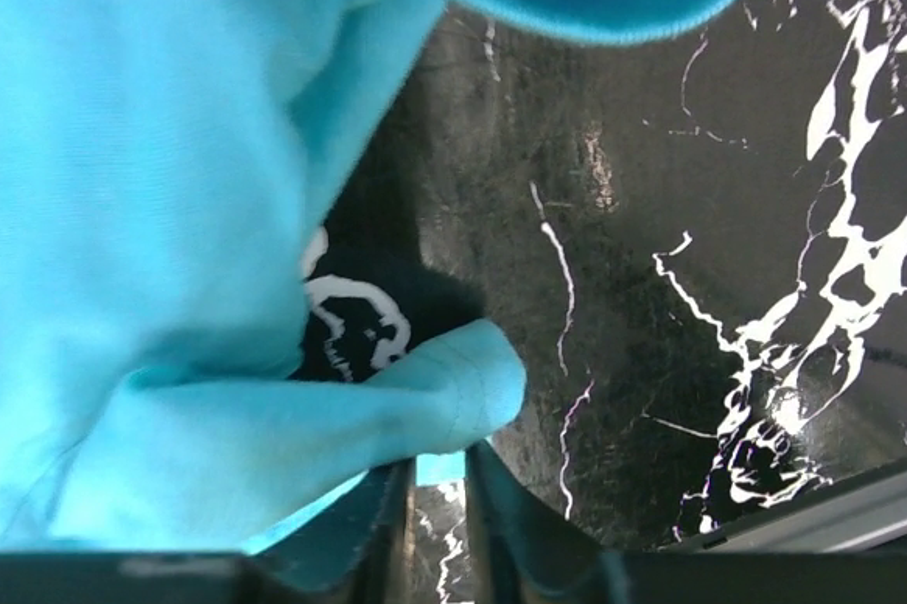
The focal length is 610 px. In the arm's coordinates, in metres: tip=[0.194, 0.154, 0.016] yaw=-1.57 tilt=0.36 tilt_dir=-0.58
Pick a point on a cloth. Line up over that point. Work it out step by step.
Cloth: pixel (151, 148)
Going straight down, the gripper lands at: (439, 451)
Error right in the image ≈ -0.043 m
Error up in the image ≈ 0.078 m
Image right, in the arm's axes = (cos(yaw), sin(yaw)) = (cos(-1.57), sin(-1.57)) = (0.001, -1.000)
Image up, in the arm's axes = (-sin(yaw), cos(yaw)) = (1.000, 0.001)
Move = error right · image right + error up · image up = -0.043 · (0.001, -1.000) + 0.078 · (1.000, 0.001) = (0.078, 0.043) m
Goal = tip + move = (0.194, 0.154) + (0.078, 0.043) = (0.272, 0.197) m
Distance to move = √(0.078² + 0.043²) = 0.089 m
Lined up before the move (within 0.02 m)? 0.089 ≥ 0.02, so no
